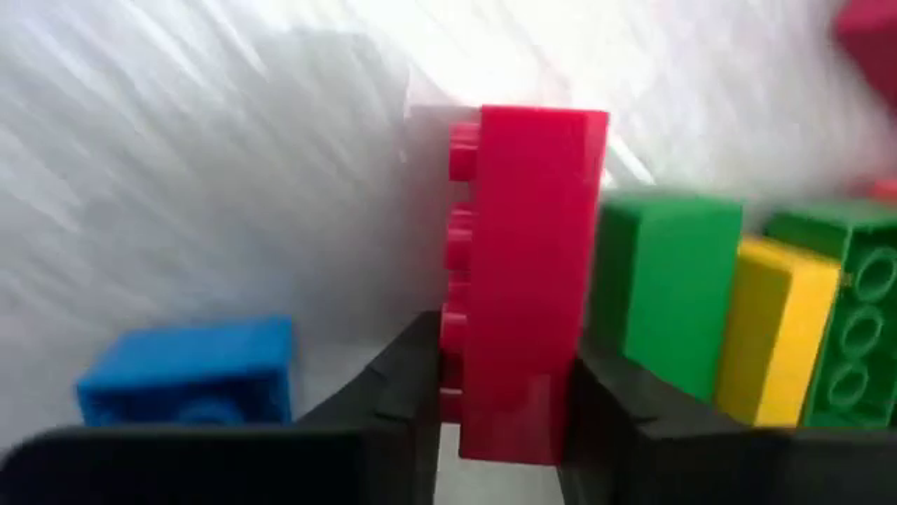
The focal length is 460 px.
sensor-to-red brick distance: 7.6 cm
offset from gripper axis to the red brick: 0.3 cm right / 2.9 cm up
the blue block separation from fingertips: 6.3 cm
